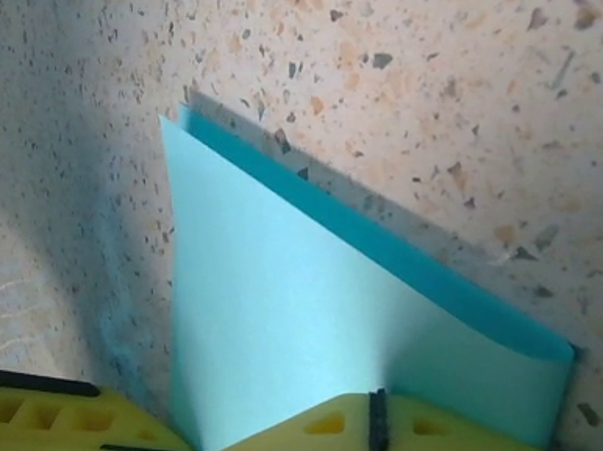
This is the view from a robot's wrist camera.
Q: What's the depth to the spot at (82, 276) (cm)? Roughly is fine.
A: 22 centimeters
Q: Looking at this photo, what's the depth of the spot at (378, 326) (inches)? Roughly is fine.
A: 4 inches
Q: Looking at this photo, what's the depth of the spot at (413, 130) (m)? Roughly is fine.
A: 0.08 meters
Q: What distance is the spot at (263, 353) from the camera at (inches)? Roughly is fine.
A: 5 inches
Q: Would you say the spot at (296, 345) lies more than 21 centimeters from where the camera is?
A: nope
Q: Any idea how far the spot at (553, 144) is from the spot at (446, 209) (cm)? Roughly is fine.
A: 2 centimeters
